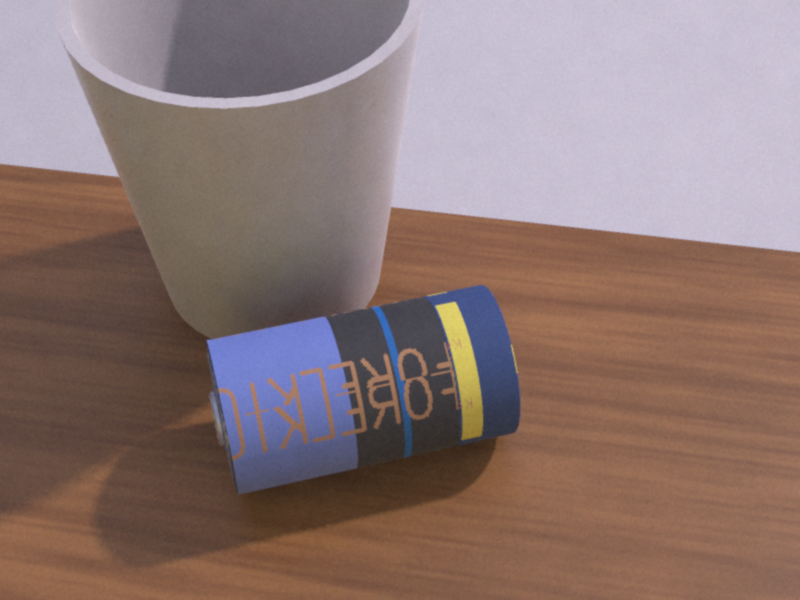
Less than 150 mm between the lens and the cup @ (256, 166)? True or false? False
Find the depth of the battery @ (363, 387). 276 mm
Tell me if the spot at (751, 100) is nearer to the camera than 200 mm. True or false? False
